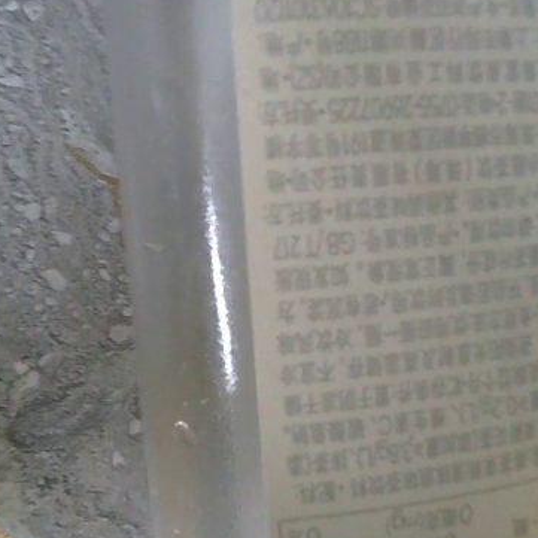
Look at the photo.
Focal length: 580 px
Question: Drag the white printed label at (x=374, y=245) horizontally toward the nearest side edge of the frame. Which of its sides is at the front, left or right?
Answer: Right.

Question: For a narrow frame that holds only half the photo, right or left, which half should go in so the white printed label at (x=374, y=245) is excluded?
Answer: Left.

